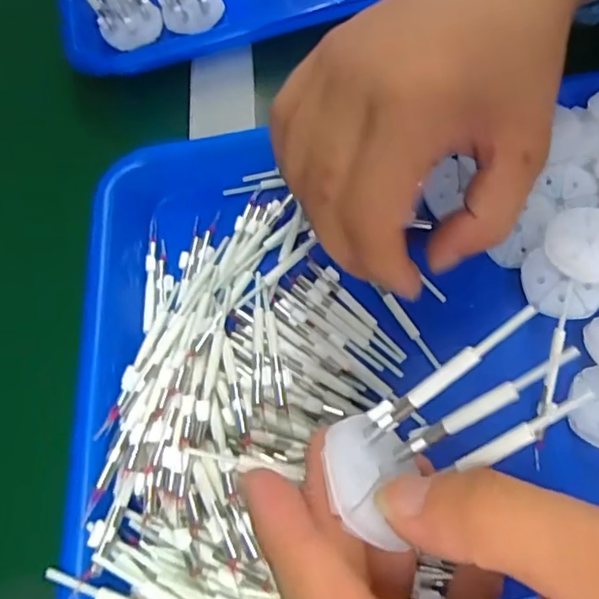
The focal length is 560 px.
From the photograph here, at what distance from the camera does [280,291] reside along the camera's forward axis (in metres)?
0.284

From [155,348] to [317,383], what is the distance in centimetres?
7.7

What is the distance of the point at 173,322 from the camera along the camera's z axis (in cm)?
27.6

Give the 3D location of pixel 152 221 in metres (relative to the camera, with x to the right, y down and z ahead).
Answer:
(-0.075, -0.044, 0.310)

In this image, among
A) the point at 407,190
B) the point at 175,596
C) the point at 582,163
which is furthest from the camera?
the point at 582,163

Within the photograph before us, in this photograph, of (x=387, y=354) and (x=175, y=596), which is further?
(x=387, y=354)

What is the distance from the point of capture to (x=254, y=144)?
0.297m

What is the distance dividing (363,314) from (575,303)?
0.324 ft

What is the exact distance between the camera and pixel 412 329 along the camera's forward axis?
26.7cm

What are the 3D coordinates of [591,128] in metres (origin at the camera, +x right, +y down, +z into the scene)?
(0.153, -0.089, 0.261)

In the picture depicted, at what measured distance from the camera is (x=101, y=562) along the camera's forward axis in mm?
229

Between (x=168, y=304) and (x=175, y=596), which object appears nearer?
(x=175, y=596)

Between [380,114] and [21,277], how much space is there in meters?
0.807

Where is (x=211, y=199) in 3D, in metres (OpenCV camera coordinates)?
(-0.046, -0.057, 0.312)

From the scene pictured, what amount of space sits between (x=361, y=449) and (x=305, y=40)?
0.939 ft

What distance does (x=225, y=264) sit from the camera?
0.291 metres

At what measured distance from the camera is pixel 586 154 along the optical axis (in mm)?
259

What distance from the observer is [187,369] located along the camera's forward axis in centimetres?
26.4

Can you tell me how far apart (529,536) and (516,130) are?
5.13 inches

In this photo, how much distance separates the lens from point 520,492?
145mm

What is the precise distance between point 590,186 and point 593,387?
0.098 m

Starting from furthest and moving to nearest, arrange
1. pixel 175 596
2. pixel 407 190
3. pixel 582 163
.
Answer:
1. pixel 582 163
2. pixel 175 596
3. pixel 407 190

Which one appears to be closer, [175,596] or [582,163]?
[175,596]
